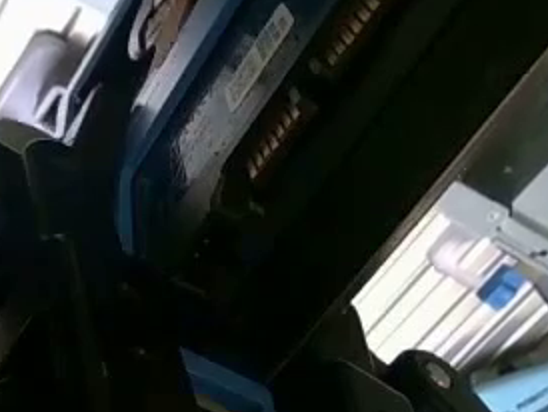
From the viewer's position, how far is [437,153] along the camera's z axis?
0.099 meters

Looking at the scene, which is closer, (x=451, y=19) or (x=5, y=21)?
(x=451, y=19)

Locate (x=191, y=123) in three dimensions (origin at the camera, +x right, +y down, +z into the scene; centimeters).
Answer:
(-1.3, -1.3, 12.0)

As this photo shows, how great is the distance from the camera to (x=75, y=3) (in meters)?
0.447

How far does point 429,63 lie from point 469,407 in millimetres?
55

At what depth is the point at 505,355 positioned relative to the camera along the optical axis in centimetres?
62.9

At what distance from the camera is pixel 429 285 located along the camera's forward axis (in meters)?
0.584

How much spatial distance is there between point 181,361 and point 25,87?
406 millimetres

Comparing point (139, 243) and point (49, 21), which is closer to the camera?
point (139, 243)

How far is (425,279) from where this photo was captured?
1.906 feet

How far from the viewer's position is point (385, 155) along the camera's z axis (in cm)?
10.0

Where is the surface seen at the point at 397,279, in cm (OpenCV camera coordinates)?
(8.4, 5.1, 57.6)

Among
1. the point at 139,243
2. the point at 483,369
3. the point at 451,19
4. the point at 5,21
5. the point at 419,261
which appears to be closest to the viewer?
the point at 451,19

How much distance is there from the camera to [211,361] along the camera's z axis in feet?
0.361

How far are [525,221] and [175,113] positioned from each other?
0.266 metres

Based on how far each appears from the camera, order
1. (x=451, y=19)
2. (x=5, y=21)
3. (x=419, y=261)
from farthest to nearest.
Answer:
(x=419, y=261) → (x=5, y=21) → (x=451, y=19)

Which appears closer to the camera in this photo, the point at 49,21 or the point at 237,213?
the point at 237,213

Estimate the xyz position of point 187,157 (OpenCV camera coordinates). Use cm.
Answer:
(-1.3, -0.7, 11.6)

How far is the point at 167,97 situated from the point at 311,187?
3.5cm

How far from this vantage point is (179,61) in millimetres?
129

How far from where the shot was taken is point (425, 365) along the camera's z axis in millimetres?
129

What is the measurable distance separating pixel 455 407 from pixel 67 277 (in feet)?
0.204
